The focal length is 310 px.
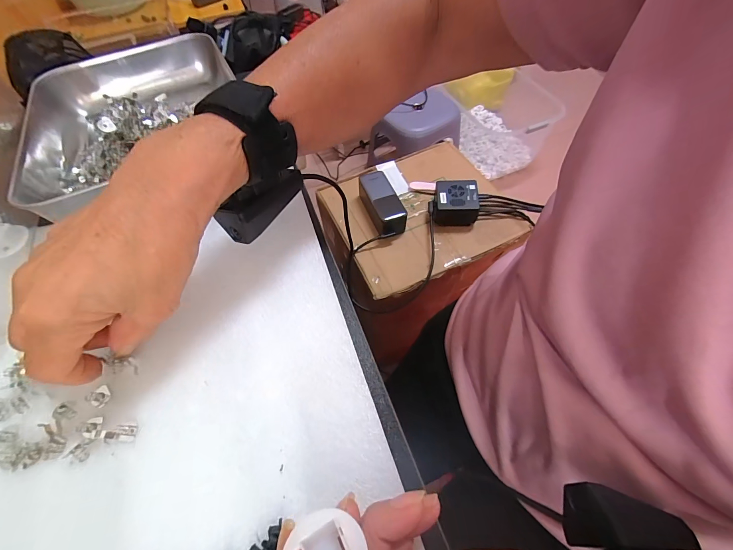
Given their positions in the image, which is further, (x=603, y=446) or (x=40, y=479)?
(x=603, y=446)

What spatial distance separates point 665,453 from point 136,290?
1.103 feet

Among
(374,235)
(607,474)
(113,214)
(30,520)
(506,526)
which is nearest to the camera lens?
(113,214)

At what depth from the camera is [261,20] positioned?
2.623 feet

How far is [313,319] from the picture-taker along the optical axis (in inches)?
8.93

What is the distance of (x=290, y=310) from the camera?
231 millimetres

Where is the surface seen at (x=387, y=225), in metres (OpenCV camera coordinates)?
(0.039, -0.091, 0.578)

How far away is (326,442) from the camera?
0.618 feet

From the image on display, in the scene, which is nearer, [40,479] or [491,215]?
[40,479]

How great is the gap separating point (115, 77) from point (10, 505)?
42.8 cm

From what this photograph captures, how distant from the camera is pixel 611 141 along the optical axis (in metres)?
0.17

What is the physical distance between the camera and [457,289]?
652 mm

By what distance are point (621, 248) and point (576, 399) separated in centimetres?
12.4

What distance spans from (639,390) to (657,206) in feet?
0.40

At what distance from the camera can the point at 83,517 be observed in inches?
6.86

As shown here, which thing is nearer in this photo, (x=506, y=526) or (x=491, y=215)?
(x=506, y=526)

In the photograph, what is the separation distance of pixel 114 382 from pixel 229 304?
0.09m

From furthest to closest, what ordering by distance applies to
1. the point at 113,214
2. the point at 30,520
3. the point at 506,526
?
the point at 506,526 > the point at 30,520 > the point at 113,214

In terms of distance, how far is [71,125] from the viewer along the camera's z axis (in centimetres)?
36.7

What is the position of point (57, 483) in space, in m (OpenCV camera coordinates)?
(-0.179, 0.120, 0.182)

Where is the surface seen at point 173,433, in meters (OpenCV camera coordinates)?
(-0.120, 0.098, 0.195)

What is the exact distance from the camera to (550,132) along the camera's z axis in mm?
1338

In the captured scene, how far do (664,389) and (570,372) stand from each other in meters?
0.06
